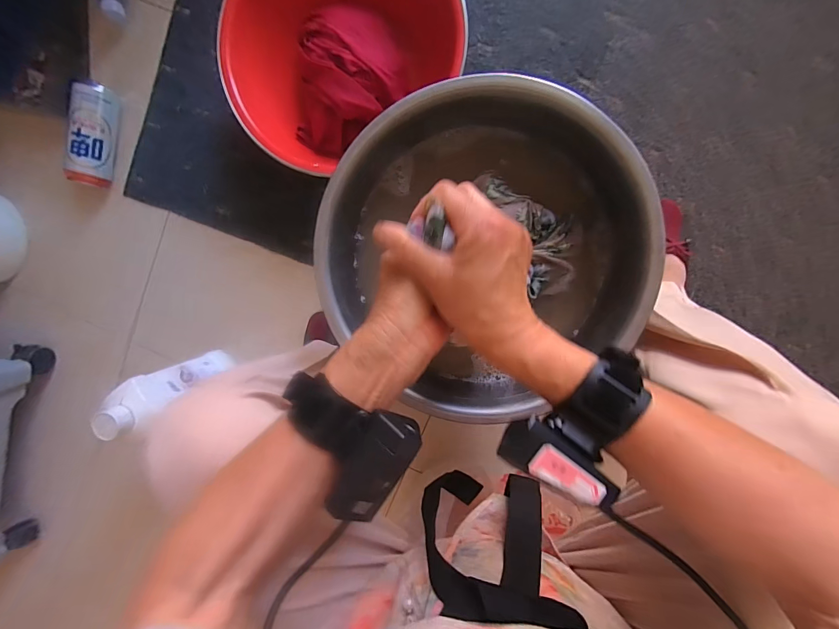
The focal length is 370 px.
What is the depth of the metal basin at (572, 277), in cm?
44.2
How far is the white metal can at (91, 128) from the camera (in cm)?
66.4
